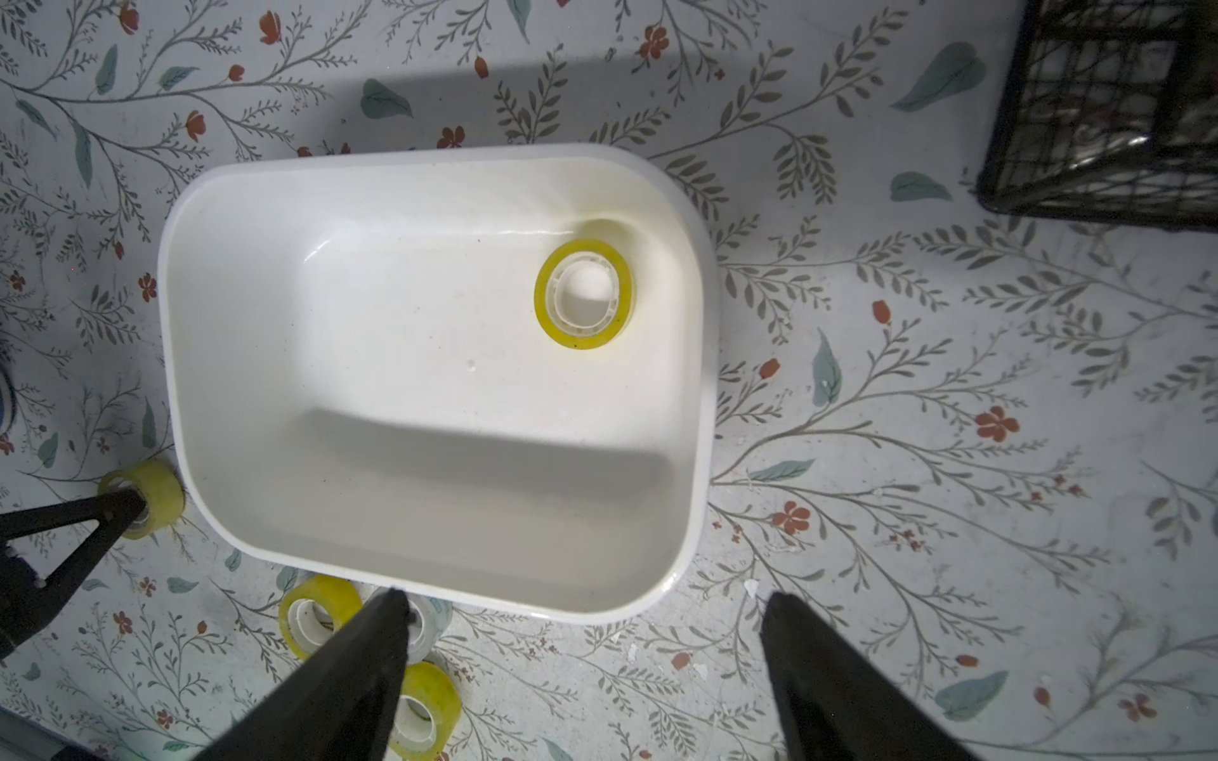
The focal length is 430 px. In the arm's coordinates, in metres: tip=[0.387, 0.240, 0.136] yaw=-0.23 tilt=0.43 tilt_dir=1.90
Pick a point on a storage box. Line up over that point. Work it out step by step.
Storage box: at (429, 368)
Where the gripper would land: (653, 456)
Offset right in the picture ≈ -0.124 m
Offset up in the picture ≈ 0.039 m
Picture right, in the arm's axes = (cos(yaw), sin(yaw)) = (cos(-0.23), sin(-0.23)) = (0.974, -0.228)
Picture up, in the arm's axes = (-sin(yaw), cos(yaw)) = (0.228, 0.974)
Move = offset right * picture right + offset up * picture up = -0.124 * (0.974, -0.228) + 0.039 * (0.228, 0.974) = (-0.112, 0.066) m
Goal = tip + move = (0.387, 0.240) + (-0.112, 0.066) = (0.275, 0.306) m
Length of the move = sqrt((-0.112)^2 + 0.066^2) = 0.130 m
Lined up before the move (within 0.02 m)? 0.130 >= 0.02, so no
